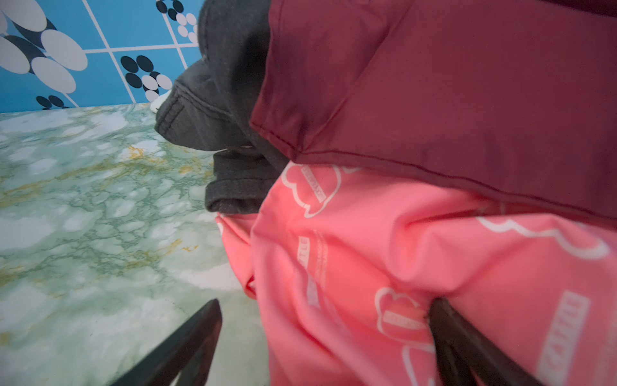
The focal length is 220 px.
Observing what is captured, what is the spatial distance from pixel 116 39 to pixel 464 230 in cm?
52.4

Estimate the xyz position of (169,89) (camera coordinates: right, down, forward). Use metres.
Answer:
(-0.287, -0.171, 0.399)

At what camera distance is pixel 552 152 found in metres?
0.08

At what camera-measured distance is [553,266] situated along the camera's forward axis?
7.6 cm

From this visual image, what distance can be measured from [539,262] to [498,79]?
68 millimetres

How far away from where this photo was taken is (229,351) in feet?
0.48

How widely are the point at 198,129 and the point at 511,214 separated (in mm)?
202

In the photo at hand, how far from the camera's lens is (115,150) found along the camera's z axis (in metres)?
0.29

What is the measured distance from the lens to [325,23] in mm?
94

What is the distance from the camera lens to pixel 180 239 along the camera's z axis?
20.3 cm

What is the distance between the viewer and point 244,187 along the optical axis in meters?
0.16

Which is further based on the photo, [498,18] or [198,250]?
[198,250]

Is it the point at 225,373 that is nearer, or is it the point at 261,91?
the point at 261,91

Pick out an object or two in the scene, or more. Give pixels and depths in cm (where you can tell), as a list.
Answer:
- dark grey garment (217, 100)
- maroon garment (434, 84): 9.1 cm
- pink fabric (367, 250)

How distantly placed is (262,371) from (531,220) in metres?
0.17

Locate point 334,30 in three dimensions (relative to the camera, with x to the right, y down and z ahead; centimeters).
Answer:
(0.5, -6.5, 9.4)

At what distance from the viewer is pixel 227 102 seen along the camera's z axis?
0.350 ft
